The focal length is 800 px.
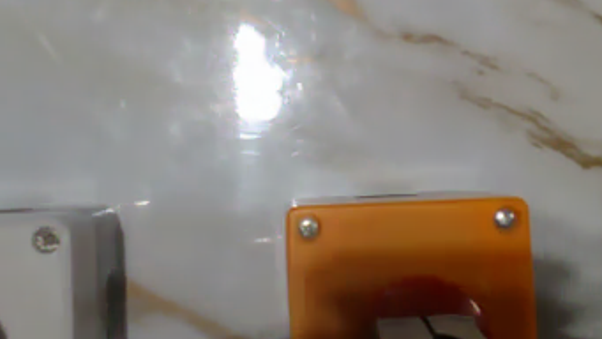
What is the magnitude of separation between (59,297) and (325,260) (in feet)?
0.256

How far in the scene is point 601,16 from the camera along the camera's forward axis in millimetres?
301

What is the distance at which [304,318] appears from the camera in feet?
0.775

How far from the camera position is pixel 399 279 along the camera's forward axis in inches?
9.14

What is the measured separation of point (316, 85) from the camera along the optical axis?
11.76 inches

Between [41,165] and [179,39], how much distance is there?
7.0 cm

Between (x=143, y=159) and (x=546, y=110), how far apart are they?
15.2 centimetres

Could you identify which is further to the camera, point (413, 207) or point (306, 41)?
point (306, 41)

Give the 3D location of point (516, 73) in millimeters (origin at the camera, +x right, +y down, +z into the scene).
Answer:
(81, -36, 300)

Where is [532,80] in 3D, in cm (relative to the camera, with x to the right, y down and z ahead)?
(8.6, -3.3, 30.1)

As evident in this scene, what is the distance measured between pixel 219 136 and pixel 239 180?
0.059ft

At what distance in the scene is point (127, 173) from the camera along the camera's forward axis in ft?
0.978

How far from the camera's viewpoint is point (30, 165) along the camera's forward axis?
11.71 inches

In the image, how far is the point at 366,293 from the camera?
0.235 meters

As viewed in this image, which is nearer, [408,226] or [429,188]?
[408,226]

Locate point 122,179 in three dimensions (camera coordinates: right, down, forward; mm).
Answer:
(-67, 4, 298)

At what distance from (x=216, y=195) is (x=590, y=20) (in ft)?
0.507

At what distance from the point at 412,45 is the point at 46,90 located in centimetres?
13.8

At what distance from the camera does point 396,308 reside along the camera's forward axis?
221mm

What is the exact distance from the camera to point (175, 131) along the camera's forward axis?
0.298 m

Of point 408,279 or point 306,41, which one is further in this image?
point 306,41
